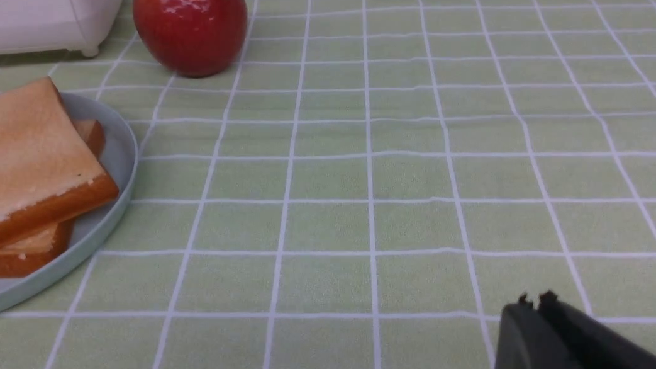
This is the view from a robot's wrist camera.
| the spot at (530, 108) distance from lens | 37.8 cm |
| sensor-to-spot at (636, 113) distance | 36.9 cm |
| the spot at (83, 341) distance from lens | 25.5 cm |
